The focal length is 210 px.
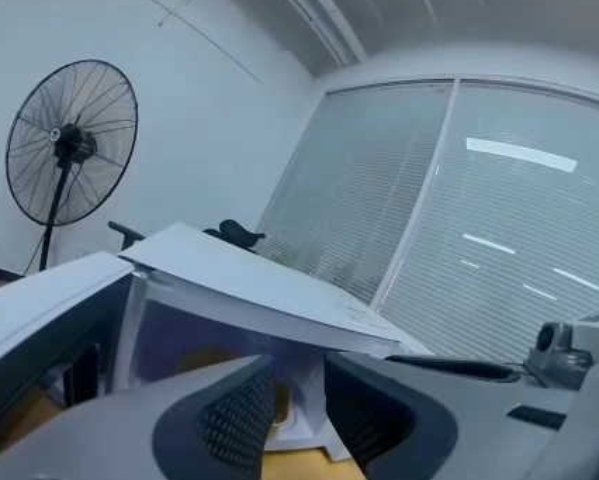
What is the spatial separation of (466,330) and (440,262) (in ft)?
0.954

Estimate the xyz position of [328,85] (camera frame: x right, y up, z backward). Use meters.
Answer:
(0.260, 1.409, -1.696)

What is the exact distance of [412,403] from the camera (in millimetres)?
47

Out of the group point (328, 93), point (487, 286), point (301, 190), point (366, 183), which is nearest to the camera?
point (487, 286)

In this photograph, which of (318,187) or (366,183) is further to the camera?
(318,187)

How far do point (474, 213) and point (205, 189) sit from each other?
1571mm

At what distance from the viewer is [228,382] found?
73 millimetres

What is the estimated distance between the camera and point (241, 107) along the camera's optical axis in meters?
1.455

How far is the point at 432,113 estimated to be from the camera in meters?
1.010

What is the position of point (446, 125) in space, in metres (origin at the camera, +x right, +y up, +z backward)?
(0.773, 0.612, -0.925)

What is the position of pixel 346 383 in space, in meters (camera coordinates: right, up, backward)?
(0.020, -0.061, -0.079)

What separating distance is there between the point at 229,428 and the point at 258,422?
2.4 centimetres

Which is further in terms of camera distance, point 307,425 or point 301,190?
point 301,190

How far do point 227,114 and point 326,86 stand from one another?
0.955 m

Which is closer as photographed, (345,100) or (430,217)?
(430,217)

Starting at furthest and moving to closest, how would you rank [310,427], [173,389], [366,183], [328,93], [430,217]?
[328,93] → [366,183] → [430,217] → [310,427] → [173,389]

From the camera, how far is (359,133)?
1.317 meters

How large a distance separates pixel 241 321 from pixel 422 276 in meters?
0.867

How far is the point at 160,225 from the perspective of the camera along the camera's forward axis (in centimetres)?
129.3

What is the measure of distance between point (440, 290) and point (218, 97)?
1.798 metres

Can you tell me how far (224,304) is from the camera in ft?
0.573

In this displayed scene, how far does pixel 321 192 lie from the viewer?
136.2cm

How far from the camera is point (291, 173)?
5.296 ft
